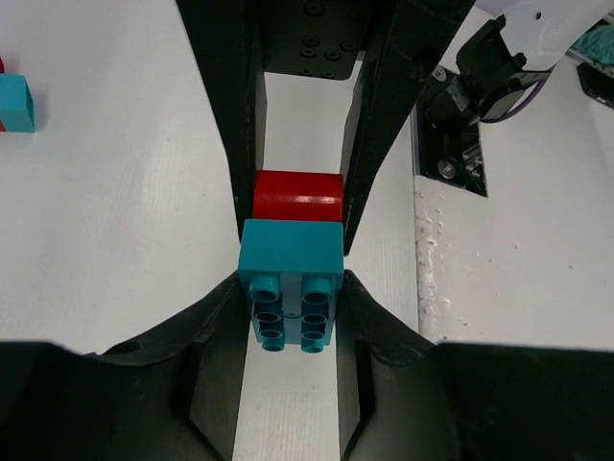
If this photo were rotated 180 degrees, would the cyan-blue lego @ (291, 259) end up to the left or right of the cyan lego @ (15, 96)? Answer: left
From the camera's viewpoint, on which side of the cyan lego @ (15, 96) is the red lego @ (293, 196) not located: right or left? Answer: left
